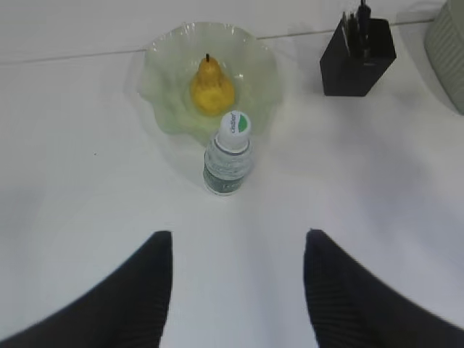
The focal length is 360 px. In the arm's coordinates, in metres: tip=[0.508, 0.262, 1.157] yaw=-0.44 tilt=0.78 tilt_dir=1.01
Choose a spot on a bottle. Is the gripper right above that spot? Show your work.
Bottle: at (228, 154)
Going straight down, the gripper lands at: (200, 302)
Error right in the image ≈ 0.020 m
Error up in the image ≈ 0.154 m
Image right, in the arm's axes = (cos(yaw), sin(yaw)) = (cos(-0.44), sin(-0.44)) = (0.905, -0.426)
Image up, in the arm's axes = (-sin(yaw), cos(yaw)) = (0.426, 0.905)
Move = error right · image right + error up · image up = 0.020 · (0.905, -0.426) + 0.154 · (0.426, 0.905) = (0.084, 0.131) m
New position = tip + move = (0.508, 0.262) + (0.084, 0.131) = (0.592, 0.393) m
Distance to move = √(0.084² + 0.131²) = 0.156 m
Lined up (within 0.02 m)? 0.156 ≥ 0.02, so no
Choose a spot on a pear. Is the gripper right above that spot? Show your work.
Pear: at (212, 88)
Going straight down, the gripper lands at: (200, 302)
Error right in the image ≈ 0.001 m
Error up in the image ≈ 0.291 m
Image right, in the arm's axes = (cos(yaw), sin(yaw)) = (cos(-0.44), sin(-0.44)) = (0.905, -0.426)
Image up, in the arm's axes = (-sin(yaw), cos(yaw)) = (0.426, 0.905)
Move = error right · image right + error up · image up = 0.001 · (0.905, -0.426) + 0.291 · (0.426, 0.905) = (0.125, 0.263) m
New position = tip + move = (0.508, 0.262) + (0.125, 0.263) = (0.633, 0.525) m
Distance to move = √(0.125² + 0.263²) = 0.291 m
Lined up (within 0.02 m)? 0.291 ≥ 0.02, so no
